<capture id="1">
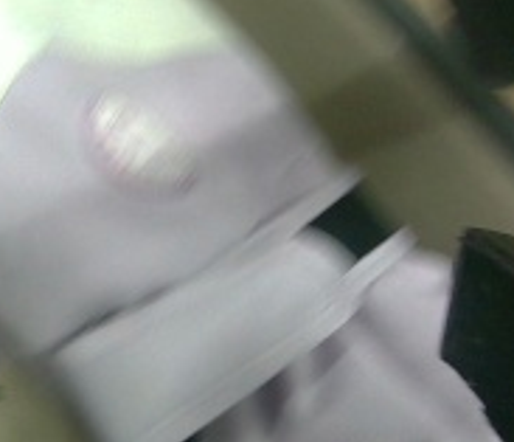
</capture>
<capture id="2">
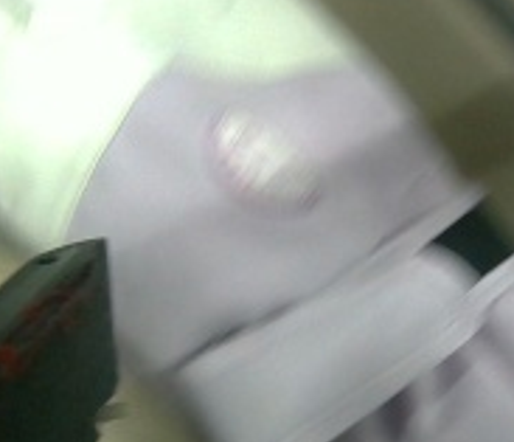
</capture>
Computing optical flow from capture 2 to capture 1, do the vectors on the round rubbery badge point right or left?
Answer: Left.
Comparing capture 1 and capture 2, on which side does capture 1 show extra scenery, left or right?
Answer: Right.
